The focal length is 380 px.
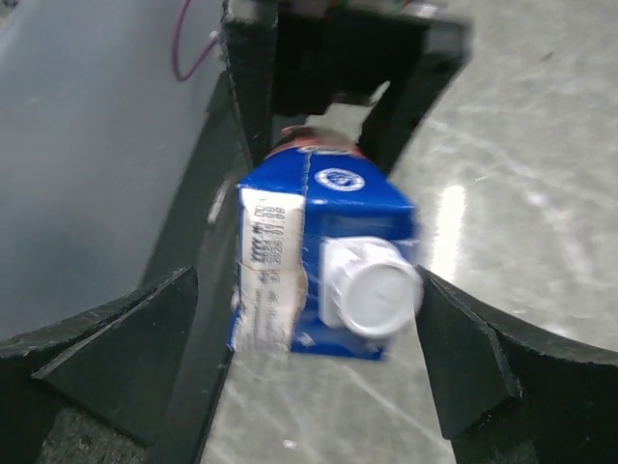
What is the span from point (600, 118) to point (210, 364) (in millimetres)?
494

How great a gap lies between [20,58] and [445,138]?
598 mm

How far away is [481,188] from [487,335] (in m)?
0.357

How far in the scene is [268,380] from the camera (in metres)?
0.359

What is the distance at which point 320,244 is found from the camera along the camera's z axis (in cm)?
12.8

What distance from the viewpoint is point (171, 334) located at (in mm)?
124

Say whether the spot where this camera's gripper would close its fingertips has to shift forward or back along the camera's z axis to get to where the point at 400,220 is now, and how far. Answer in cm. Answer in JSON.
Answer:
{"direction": "back", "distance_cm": 2.1}

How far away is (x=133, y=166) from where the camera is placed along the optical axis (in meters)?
0.458

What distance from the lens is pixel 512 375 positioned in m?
0.071

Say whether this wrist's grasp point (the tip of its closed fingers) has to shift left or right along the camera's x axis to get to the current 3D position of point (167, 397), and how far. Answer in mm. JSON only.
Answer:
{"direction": "left", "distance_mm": 43}

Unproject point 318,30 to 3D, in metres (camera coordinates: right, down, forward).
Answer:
(0.001, -0.093, 0.177)

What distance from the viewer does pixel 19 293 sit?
0.414 meters

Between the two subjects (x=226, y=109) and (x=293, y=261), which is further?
(x=226, y=109)

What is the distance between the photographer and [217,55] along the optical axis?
505mm

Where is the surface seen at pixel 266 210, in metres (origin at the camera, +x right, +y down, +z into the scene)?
(-0.016, -0.006, 0.123)

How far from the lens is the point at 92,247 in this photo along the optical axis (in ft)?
1.392

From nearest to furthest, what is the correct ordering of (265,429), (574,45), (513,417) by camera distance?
(513,417) → (265,429) → (574,45)

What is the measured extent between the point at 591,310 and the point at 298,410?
287 millimetres

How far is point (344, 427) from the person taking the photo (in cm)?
33.8

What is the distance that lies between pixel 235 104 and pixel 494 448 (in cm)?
16.6

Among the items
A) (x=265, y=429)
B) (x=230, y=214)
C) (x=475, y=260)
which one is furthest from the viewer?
(x=230, y=214)

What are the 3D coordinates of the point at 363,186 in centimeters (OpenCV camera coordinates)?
(1.7, -1.6, 13.7)

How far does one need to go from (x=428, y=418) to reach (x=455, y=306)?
28.0 centimetres

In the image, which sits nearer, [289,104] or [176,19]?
[289,104]

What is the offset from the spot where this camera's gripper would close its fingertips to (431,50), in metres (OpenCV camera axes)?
(0.053, -0.093, 0.008)

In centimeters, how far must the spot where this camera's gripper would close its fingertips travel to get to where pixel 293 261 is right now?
2.2
